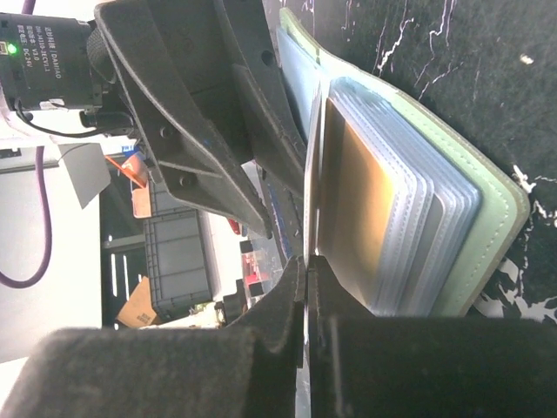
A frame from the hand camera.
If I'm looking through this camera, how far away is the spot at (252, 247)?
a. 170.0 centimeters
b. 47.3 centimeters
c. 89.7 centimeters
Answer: c. 89.7 centimeters
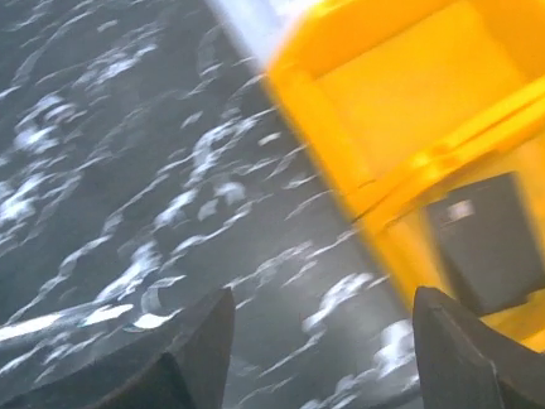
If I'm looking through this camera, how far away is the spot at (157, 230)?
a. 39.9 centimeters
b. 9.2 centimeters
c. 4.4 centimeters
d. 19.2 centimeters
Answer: a. 39.9 centimeters
